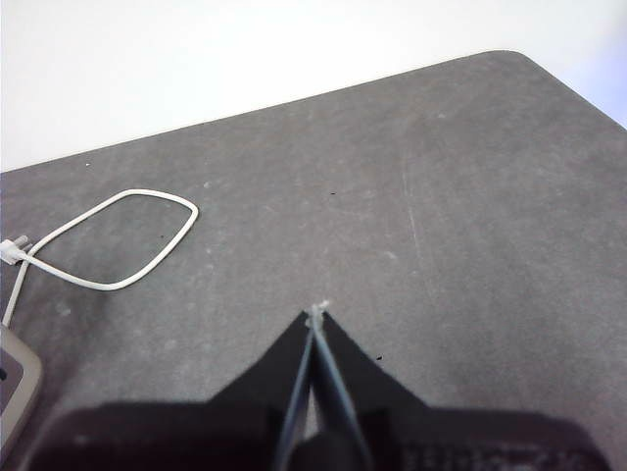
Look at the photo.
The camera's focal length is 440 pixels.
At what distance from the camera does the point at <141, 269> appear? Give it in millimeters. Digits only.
519
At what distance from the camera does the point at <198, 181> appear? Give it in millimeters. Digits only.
636
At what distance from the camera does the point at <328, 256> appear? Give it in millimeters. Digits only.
483
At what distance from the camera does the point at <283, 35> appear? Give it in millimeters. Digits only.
696
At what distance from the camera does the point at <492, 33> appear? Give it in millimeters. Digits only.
750
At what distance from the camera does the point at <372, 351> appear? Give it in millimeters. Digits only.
391
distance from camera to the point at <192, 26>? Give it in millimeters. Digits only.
664
